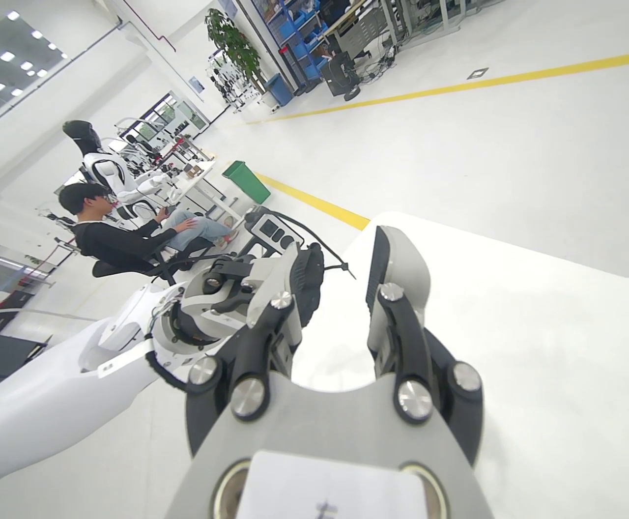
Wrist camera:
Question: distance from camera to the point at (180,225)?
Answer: 190 cm

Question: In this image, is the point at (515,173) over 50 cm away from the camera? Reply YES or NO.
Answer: YES

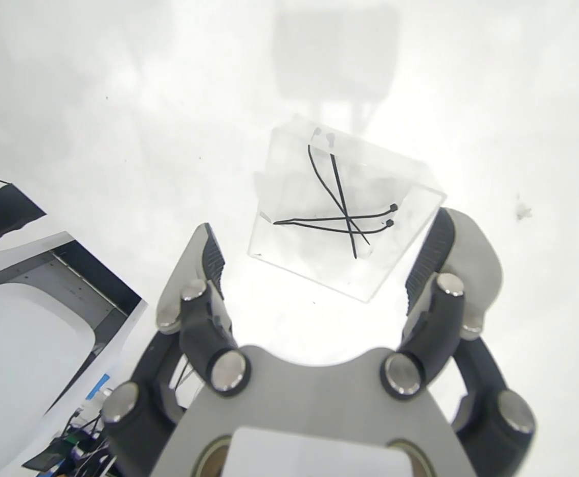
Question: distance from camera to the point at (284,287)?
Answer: 24 cm

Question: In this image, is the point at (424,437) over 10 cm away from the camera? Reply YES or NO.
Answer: NO

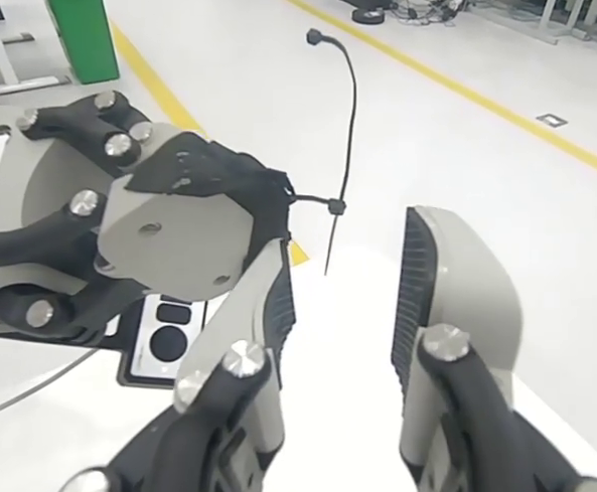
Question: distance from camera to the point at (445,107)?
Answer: 230 cm

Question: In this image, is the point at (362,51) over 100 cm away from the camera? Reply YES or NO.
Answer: YES

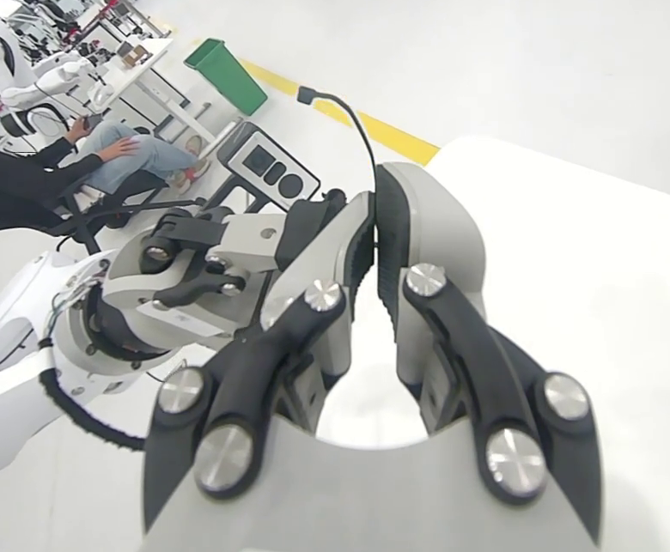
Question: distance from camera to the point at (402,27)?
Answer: 193 cm

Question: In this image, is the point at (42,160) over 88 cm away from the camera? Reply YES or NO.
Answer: YES

